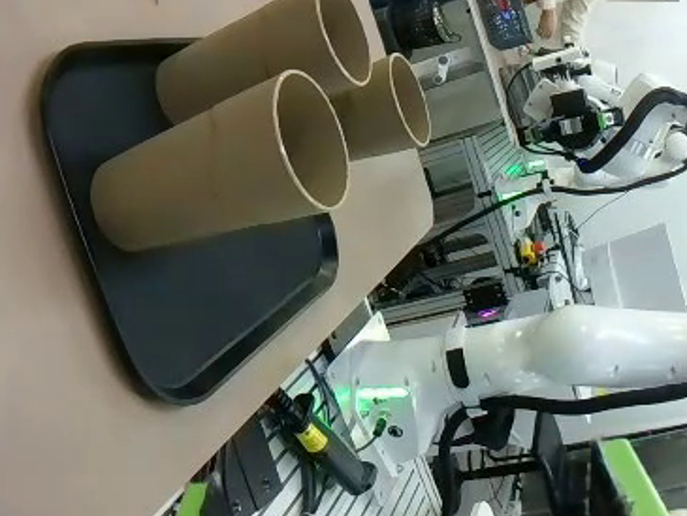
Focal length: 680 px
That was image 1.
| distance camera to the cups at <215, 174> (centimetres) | 37.8 |
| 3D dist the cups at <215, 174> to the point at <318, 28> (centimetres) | 13.5 |
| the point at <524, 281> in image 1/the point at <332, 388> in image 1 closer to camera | point at <332, 388> in image 1 |
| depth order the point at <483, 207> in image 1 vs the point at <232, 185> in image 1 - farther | point at <483, 207> in image 1 |
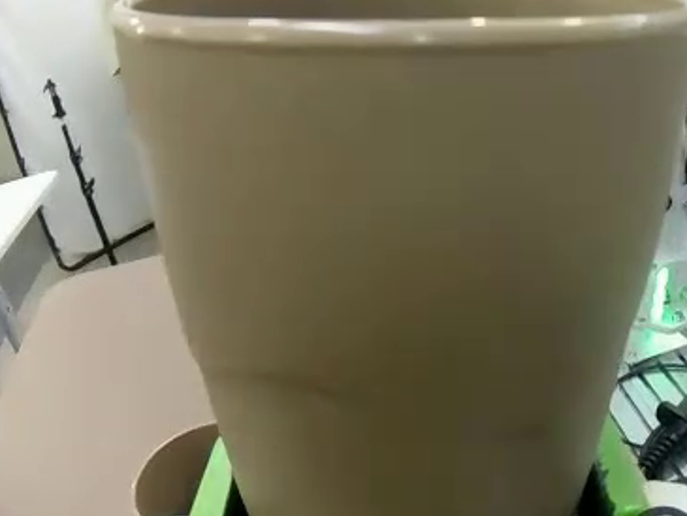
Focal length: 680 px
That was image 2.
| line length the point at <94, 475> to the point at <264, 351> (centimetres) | 57.2 |
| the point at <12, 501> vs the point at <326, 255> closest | point at <326, 255> |
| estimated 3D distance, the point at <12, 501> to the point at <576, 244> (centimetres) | 63.6 |
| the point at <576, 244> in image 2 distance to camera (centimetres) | 6.7 |
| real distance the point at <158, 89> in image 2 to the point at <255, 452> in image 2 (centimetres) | 5.1 |
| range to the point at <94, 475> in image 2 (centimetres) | 57.2 |
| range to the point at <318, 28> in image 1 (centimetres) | 44.1 |
